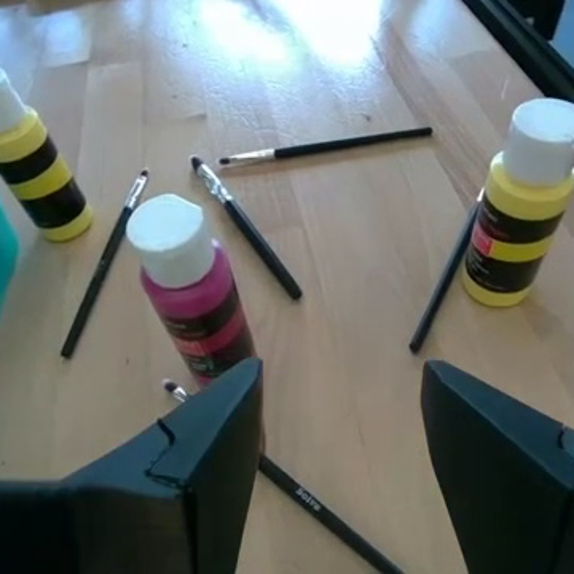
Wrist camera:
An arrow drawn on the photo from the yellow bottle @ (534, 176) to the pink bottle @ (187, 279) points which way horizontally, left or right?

left

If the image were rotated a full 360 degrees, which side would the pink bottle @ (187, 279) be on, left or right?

left

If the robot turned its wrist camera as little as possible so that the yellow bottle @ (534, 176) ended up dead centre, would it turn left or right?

right

